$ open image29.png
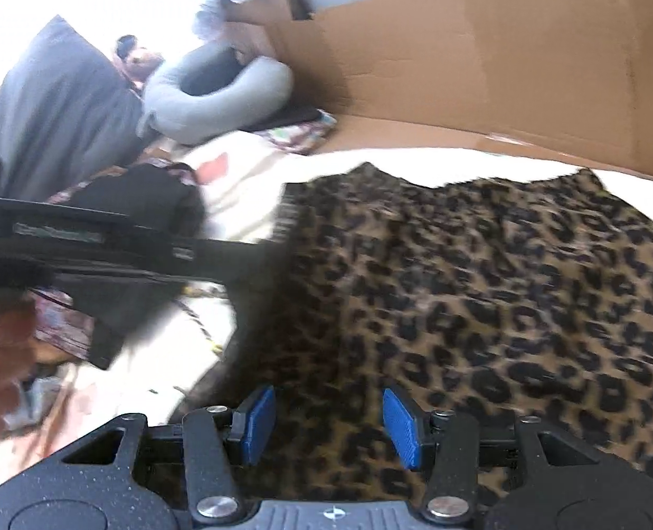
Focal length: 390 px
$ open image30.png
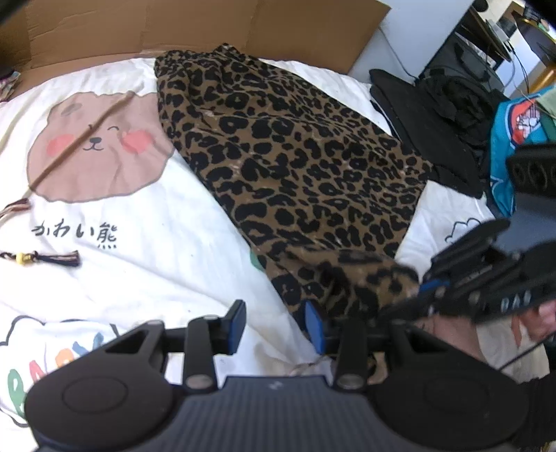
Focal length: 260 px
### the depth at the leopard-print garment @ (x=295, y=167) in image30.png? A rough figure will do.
Roughly 27 cm from the viewpoint.

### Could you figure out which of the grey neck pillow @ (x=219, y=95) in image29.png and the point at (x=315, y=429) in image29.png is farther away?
It would be the grey neck pillow @ (x=219, y=95) in image29.png.

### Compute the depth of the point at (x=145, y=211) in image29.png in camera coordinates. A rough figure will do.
47 cm or so.

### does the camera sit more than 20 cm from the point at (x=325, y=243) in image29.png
Yes

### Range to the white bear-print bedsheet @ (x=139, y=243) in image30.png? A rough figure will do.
Approximately 20 cm.

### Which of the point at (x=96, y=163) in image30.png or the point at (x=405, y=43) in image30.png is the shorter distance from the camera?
The closer one is the point at (x=96, y=163) in image30.png.

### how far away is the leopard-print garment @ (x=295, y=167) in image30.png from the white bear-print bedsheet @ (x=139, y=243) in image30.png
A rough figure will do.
I get 18 cm.

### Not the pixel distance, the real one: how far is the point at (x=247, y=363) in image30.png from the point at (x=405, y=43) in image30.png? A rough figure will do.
Around 63 cm, point to point.

